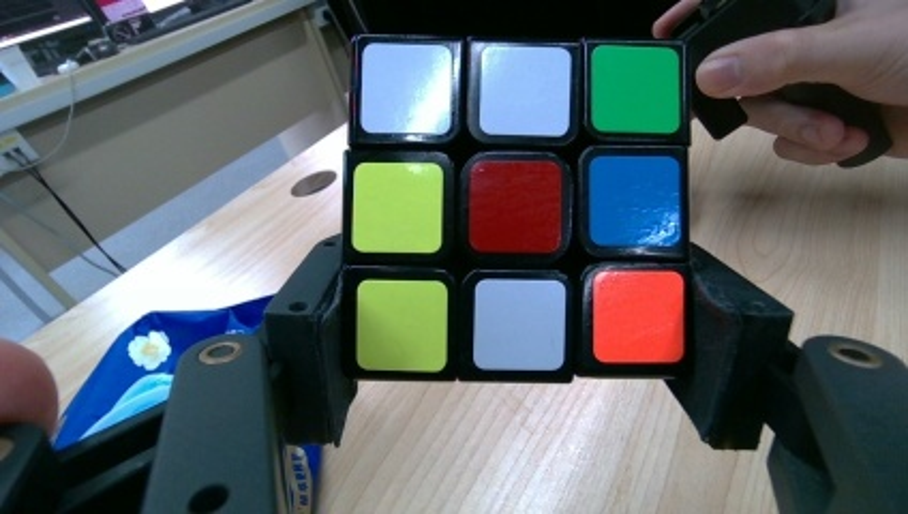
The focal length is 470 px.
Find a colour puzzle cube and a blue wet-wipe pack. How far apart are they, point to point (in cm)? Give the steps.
Colour puzzle cube: pixel (515, 275), depth ≈ 8.0 cm
Blue wet-wipe pack: pixel (131, 380), depth ≈ 24.4 cm
Offset across the image ≈ 19.1 cm
Depth offset = 24.4 − 8.0 = 16.4 cm
Distance = √(offset across the image² + depth offset²) = √(19.1² + 16.4²) = 25.2 cm
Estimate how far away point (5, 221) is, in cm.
114.3
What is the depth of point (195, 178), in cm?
148.5
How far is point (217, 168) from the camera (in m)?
1.534
